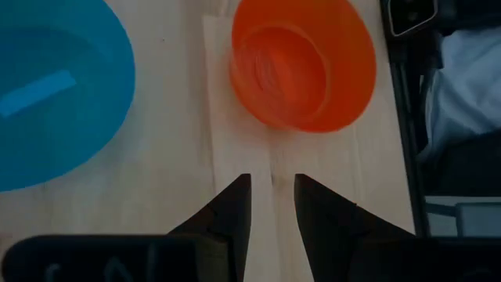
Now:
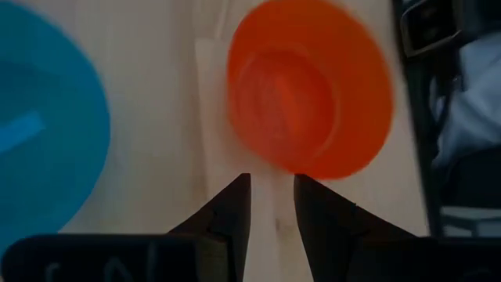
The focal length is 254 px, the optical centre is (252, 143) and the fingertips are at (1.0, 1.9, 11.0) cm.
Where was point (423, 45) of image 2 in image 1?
[405, 28]
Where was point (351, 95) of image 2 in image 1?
[340, 66]
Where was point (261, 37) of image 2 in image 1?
[261, 14]
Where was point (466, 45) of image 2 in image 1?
[449, 35]
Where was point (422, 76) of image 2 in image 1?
[406, 59]
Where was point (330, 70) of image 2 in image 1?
[321, 45]
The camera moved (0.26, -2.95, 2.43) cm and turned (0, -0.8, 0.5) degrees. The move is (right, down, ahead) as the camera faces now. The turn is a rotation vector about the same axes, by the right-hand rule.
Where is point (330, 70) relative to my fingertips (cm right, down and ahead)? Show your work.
In image 1: (321, 45)
Lens distortion: small
With the camera's turn undone = (321, 45) rotated by (0, 0.8, -0.5) degrees = (324, 44)
Shift in y = 44 - 70 = -26 px
Pixels from centre = 44 - 143 = -99 px
Depth = (focal length × move down - pixels from centre × move ahead) / shift = (254 × (-2.95) - (-99) × 2.43) / (-26) = (-749.3 - (-240.57)) / (-26) = -508.73 / (-26) = 19.6 cm
Right of the camera = (x - centre x) × depth / focal length = (330 - 252) × 19.6 / 254 = 6.0 cm
Down from the camera = (y - centre y) × depth / focal length = (70 - 143) × 19.6 / 254 = -5.6 cm
From the fingertips = (right, down, depth) - fingertips = (6.0, -5.6, 19.6) - (1.0, 1.9, 11.0) = (5.0, -7.5, 8.6) cm
Is that point where the fingertips would close? no
